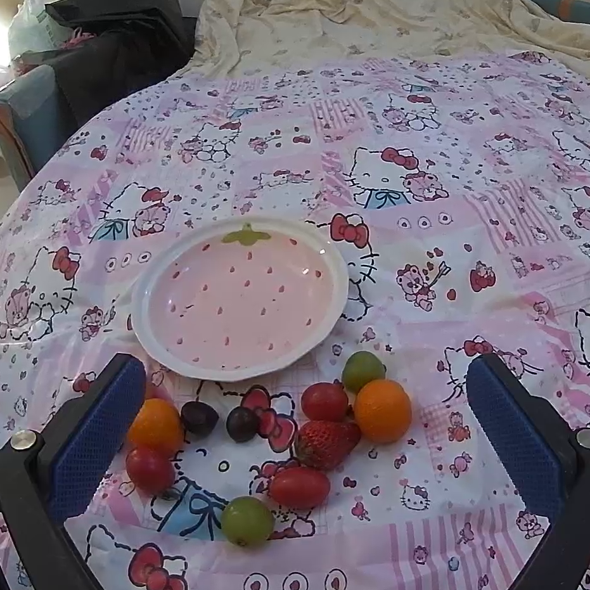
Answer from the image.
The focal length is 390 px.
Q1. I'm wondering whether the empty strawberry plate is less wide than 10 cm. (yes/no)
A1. No.

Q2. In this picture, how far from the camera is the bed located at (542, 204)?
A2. About 38.0 cm.

